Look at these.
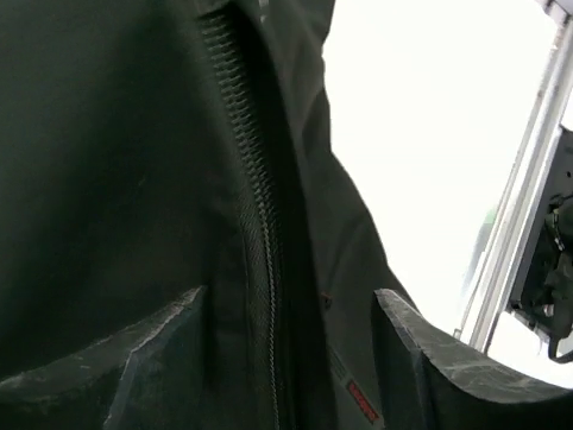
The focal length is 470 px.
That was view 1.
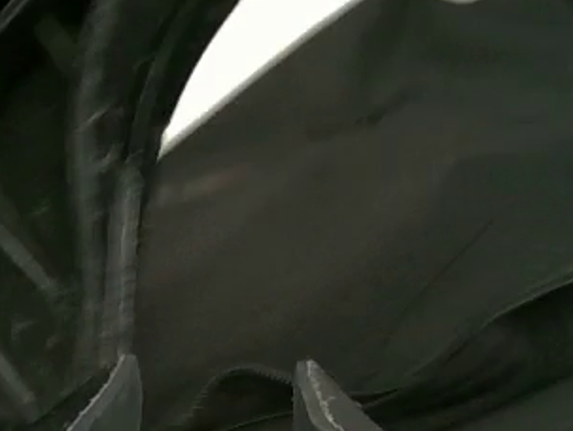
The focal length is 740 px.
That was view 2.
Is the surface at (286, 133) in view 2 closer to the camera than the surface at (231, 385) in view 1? no
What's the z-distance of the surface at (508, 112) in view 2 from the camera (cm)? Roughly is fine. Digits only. 39
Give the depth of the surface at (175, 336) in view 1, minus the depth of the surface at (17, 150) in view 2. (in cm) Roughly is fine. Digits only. -6
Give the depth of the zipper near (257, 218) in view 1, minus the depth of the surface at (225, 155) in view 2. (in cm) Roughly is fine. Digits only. -28
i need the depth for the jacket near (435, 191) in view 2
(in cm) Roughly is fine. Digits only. 38
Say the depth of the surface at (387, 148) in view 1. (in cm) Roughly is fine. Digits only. 37
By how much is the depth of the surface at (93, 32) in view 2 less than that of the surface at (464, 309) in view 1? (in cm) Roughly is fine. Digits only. 22
